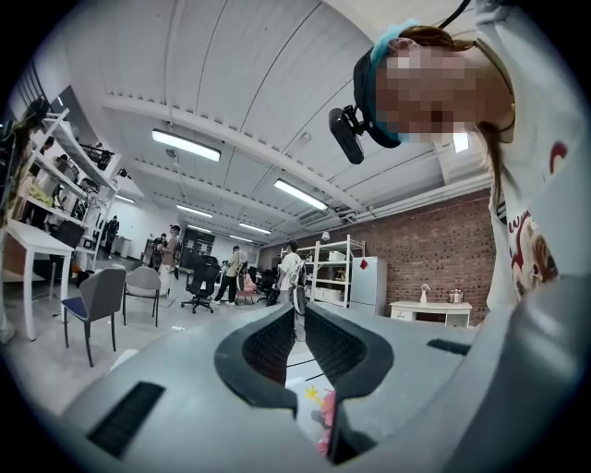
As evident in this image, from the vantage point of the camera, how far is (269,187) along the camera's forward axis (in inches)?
126.23

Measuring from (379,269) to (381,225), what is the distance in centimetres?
117.5

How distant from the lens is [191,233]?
494.4cm

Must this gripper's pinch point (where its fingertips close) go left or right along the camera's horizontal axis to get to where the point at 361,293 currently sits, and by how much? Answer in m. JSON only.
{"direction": "right", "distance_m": 1.180}

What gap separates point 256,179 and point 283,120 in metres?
1.60

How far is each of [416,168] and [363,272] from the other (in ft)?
7.02

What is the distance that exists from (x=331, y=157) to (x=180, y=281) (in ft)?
19.95

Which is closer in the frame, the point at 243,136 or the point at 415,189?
the point at 243,136

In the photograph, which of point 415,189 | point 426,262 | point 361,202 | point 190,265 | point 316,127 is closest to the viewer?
point 316,127

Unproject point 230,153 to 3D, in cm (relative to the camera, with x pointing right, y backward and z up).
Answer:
(-125.2, -225.4, 150.9)

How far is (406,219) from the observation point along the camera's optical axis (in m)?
2.51

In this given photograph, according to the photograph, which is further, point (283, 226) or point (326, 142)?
point (283, 226)

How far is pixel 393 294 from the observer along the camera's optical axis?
2.35 meters

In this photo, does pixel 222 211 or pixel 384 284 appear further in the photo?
pixel 222 211

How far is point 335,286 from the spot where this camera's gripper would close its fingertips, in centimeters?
378.4

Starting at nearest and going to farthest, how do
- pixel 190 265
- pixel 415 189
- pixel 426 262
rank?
pixel 426 262 < pixel 415 189 < pixel 190 265

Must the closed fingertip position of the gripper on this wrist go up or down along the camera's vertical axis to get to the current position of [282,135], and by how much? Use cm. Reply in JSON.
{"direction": "up", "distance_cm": 154.4}

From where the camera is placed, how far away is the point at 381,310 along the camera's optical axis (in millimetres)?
2220

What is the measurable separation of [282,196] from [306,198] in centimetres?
105.3

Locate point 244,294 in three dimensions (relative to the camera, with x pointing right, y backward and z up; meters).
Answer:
(-1.581, -3.824, -1.783)

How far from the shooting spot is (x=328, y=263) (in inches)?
130.16

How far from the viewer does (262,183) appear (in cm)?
309.2

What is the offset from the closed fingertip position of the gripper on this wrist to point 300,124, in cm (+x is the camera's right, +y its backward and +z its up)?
(3.5, -151.7, 156.8)

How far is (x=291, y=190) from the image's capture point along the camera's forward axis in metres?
2.55

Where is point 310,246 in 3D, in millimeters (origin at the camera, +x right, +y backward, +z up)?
(483, -5029, -428)

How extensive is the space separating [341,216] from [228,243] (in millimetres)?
4646

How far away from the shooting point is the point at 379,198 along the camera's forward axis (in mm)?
2947
